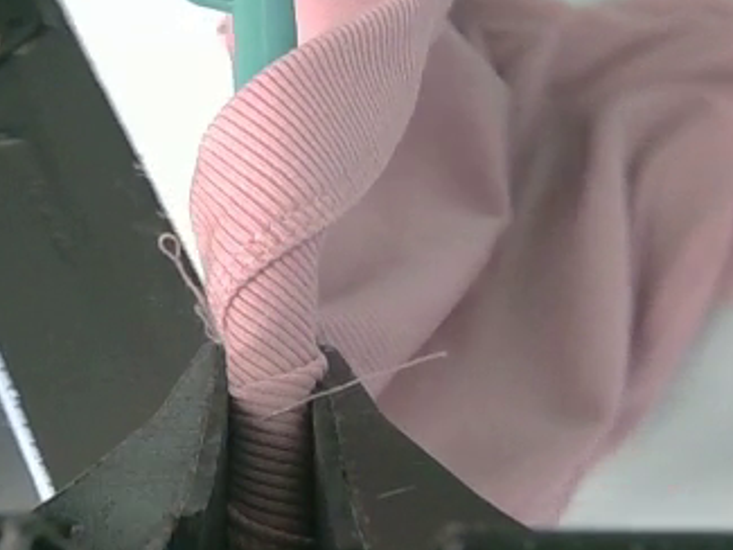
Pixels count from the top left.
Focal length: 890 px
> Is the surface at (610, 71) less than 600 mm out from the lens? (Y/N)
Y
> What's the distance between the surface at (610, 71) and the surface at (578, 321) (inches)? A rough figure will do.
4 in
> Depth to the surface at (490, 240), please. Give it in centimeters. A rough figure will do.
35 cm
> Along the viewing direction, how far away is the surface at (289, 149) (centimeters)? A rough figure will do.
12 cm
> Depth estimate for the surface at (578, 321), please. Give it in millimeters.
354 mm
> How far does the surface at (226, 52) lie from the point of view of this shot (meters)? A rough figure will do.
0.44 m
